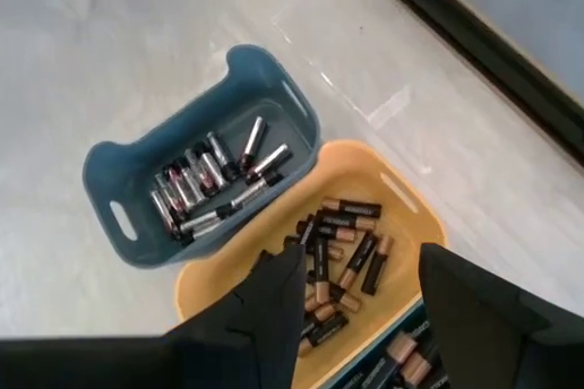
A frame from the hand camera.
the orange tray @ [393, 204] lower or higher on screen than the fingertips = higher
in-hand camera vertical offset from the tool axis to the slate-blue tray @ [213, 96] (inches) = up: 1.4
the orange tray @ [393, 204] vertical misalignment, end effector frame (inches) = down: 1.4
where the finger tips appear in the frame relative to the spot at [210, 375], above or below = above
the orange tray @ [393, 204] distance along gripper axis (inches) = 5.7
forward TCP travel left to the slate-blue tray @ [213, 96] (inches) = 7.6
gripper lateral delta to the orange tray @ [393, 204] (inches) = right: 1.4
